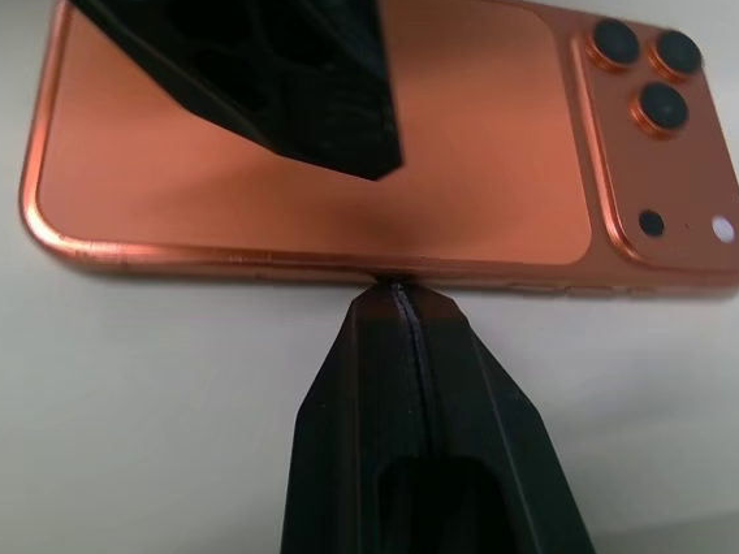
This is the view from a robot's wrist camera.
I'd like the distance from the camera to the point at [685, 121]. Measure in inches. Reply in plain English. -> The point at [685, 121] sits 4.5 inches from the camera.
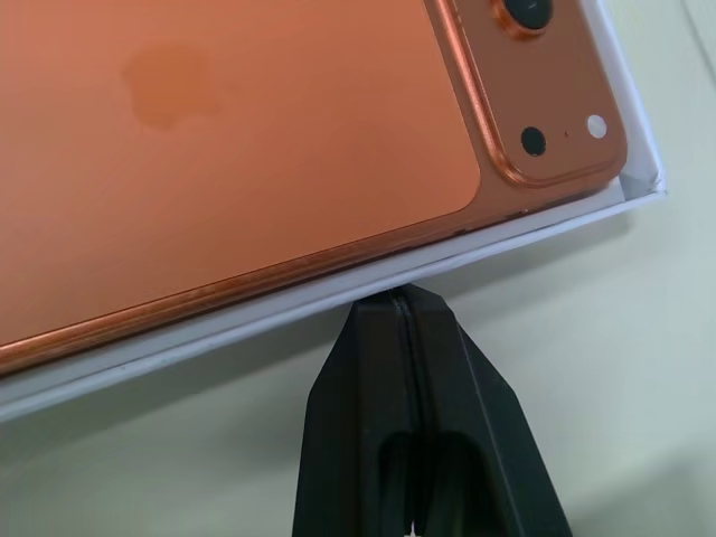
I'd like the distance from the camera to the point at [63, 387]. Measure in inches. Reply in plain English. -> The point at [63, 387] sits 2.7 inches from the camera.
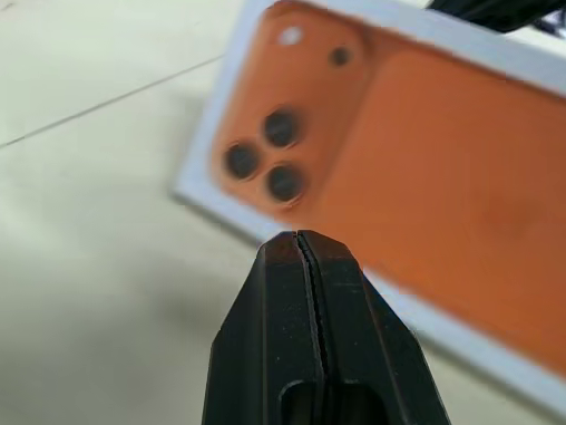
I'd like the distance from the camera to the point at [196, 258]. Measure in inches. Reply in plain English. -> The point at [196, 258] sits 6.7 inches from the camera.
